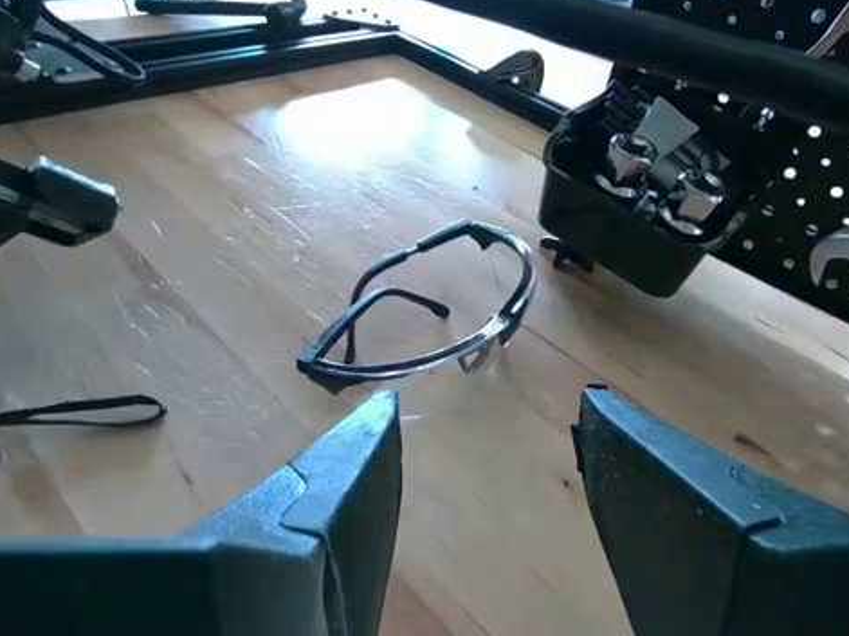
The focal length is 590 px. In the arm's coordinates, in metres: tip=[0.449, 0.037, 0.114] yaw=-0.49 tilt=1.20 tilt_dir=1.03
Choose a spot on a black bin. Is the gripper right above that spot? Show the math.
Black bin: at (629, 220)
Going straight down, the gripper lands: below the picture
Error right in the picture ≈ 0.087 m
Error up in the picture ≈ 0.166 m
Picture right, in the arm's axes = (cos(yaw), sin(yaw)) = (cos(-0.49), sin(-0.49)) = (0.882, -0.471)
Picture up, in the arm's axes = (-sin(yaw), cos(yaw)) = (0.471, 0.882)
Move = error right × picture right + error up × picture up = 0.087 × (0.882, -0.471) + 0.166 × (0.471, 0.882) = (0.155, 0.105) m
New position = tip + move = (0.449, 0.037) + (0.155, 0.105) = (0.604, 0.142) m
Distance to move = √(0.155² + 0.105²) = 0.187 m
Lined up (within 0.02 m)? 0.187 ≥ 0.02, so no
